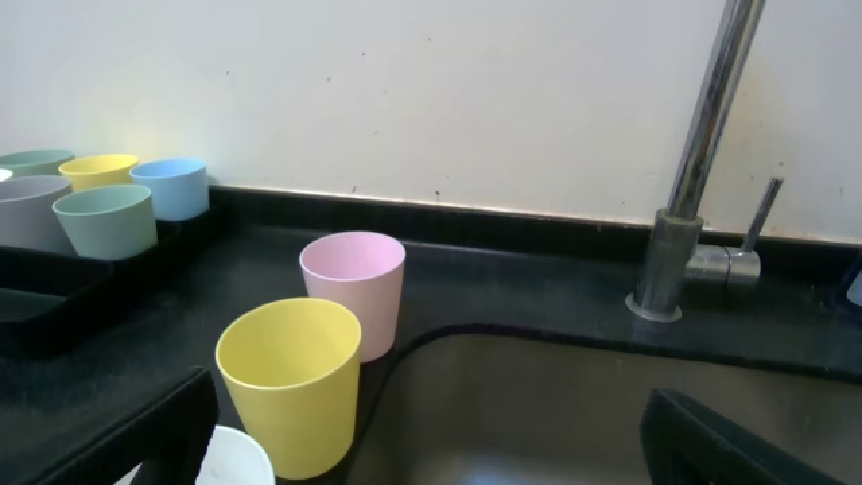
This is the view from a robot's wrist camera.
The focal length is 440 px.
Which is nearer to us in this shot, the tap or the yellow cup at (288, 345)? -> the yellow cup
Looking at the yellow cup at (288, 345), how wide is it, in millimetres? -> 68 millimetres
How far is the green cup at (105, 216) located from the yellow cup at (288, 345), in millimetres? -> 242 millimetres
The green cup at (105, 216) — depth, in millimetres? -> 387 millimetres
Could you tell me how long the yellow cup at (288, 345) is in the real world, in millimetres? -> 102 millimetres
